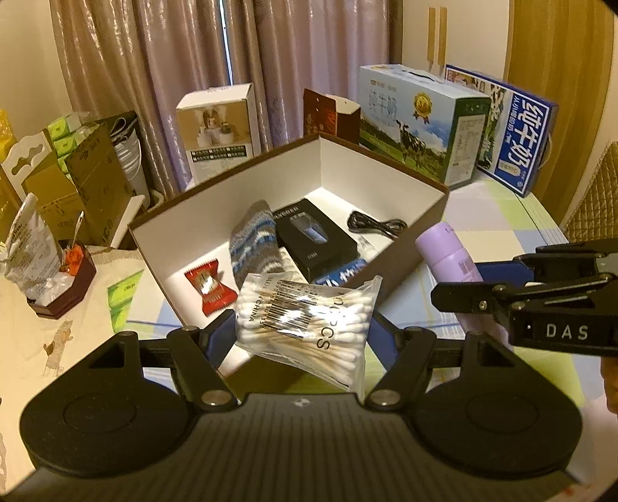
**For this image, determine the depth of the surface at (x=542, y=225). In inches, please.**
around 17.5 in

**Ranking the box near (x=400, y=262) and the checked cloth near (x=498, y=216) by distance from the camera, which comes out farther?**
the checked cloth

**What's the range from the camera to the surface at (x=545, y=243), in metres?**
around 0.408 m

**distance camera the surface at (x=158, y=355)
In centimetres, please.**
around 8.6 cm

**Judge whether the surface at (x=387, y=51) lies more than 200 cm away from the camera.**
no

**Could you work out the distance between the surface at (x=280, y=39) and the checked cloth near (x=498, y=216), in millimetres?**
around 1187 mm

